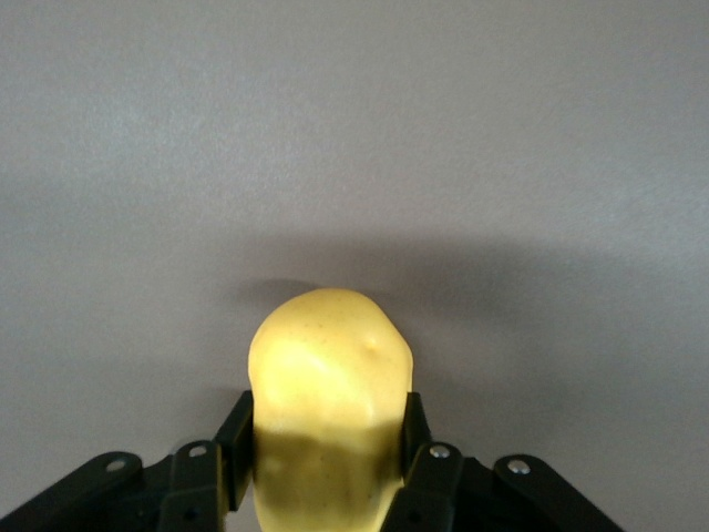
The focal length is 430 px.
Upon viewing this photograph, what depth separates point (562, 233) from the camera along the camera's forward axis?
15.8 cm

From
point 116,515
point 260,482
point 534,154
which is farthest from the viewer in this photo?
point 534,154

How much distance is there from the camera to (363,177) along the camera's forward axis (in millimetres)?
156

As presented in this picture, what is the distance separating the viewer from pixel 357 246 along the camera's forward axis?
0.159 meters

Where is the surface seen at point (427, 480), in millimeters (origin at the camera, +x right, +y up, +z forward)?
(16, -50, 101)

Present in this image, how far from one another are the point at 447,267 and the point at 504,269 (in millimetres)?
22

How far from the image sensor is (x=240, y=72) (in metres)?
0.152

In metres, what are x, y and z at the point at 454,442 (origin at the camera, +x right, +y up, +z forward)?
(0.038, -0.068, 0.168)

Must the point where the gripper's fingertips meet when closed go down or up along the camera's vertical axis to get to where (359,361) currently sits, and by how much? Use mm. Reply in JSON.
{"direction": "up", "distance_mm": 36}

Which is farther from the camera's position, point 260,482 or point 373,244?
point 373,244

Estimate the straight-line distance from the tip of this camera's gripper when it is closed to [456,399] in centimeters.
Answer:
5.0

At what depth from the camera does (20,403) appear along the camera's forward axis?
0.167 metres

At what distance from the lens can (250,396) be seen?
15.1 centimetres

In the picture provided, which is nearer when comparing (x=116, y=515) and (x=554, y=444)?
(x=116, y=515)

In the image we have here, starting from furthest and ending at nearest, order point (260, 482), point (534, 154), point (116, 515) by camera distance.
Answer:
point (534, 154)
point (260, 482)
point (116, 515)

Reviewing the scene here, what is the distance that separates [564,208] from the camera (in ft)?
0.516

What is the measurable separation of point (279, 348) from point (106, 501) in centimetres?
5.4

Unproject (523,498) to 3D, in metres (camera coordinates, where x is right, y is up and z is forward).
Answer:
(0.037, -0.051, 0.096)

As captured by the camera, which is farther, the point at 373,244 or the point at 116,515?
the point at 373,244

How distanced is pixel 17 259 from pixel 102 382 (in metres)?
0.056

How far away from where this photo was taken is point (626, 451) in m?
0.168

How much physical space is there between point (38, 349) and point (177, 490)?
112 millimetres

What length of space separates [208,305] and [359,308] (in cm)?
6.3

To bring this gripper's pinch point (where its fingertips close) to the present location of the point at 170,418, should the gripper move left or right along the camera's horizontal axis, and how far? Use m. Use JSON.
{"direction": "left", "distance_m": 0.063}

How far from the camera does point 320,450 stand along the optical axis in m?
0.120

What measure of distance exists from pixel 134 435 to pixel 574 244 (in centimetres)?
18.5

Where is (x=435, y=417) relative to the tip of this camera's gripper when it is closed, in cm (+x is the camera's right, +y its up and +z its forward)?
(4.1, 0.5, 0.2)
